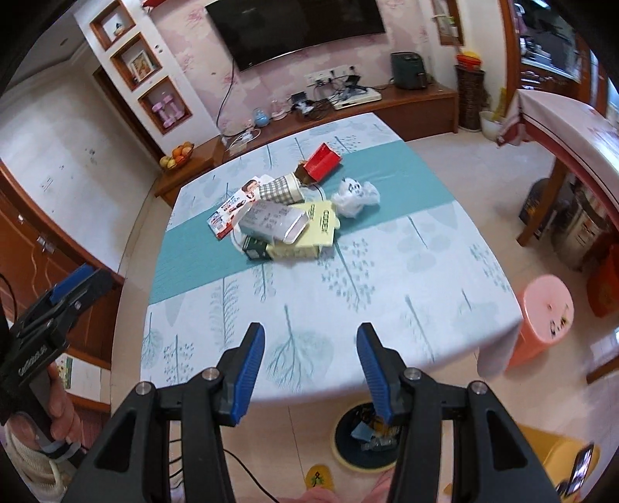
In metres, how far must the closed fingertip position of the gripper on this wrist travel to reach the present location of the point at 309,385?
0.181

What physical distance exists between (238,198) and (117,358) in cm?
179.9

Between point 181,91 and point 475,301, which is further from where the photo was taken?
point 181,91

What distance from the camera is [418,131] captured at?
141.1 centimetres

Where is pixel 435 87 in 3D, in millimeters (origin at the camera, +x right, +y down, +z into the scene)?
(952, -1361, 1220)

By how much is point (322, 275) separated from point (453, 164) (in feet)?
4.817

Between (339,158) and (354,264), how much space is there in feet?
0.822

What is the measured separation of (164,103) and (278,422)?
204.3cm

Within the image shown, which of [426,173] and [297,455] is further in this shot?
[297,455]

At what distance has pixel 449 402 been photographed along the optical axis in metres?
0.062

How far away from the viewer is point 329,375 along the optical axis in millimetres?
270

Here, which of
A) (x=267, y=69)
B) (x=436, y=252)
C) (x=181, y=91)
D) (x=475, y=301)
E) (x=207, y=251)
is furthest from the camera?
(x=267, y=69)

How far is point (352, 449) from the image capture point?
1.991 ft

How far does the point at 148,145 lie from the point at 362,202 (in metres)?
3.426

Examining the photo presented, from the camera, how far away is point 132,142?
2.137 meters

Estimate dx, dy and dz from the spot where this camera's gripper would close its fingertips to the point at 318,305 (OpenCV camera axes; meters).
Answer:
(0.010, 0.018, 0.195)

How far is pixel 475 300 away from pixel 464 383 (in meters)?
0.698

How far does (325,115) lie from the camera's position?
128.8 centimetres

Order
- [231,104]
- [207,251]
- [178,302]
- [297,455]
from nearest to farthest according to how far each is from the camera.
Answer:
[178,302], [207,251], [297,455], [231,104]

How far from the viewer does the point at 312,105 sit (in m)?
1.330

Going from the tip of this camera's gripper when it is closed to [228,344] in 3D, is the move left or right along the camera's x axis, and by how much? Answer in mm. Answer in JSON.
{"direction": "left", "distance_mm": 127}

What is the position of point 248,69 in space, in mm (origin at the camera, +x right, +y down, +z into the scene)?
(-432, -1362, 1168)

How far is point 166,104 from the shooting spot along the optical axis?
3.775ft

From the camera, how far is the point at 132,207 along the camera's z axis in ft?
6.951

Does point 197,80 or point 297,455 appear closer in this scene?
point 297,455

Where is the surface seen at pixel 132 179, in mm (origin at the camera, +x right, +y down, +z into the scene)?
(-2187, -1066, 2148)

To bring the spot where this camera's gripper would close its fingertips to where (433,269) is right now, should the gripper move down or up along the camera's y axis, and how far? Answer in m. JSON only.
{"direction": "up", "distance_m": 0.033}
